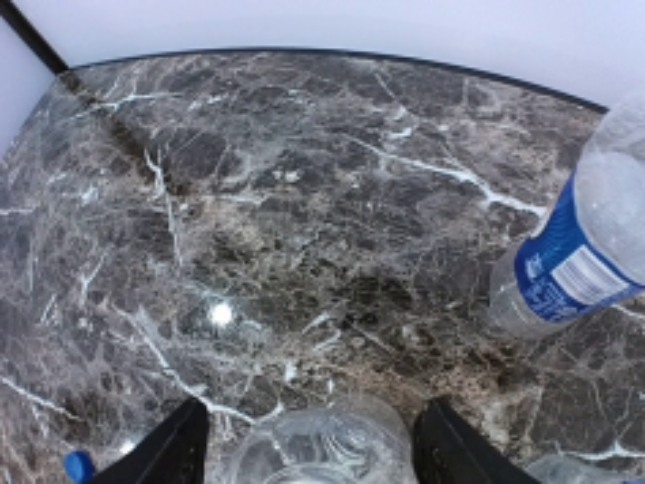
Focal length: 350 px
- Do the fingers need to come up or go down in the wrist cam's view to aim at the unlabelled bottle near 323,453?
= down
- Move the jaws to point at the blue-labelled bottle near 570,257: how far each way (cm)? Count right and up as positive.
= [10.0, 3.5]
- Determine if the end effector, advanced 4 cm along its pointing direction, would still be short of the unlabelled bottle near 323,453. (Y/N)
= Y
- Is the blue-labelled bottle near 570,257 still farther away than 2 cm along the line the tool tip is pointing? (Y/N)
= Y
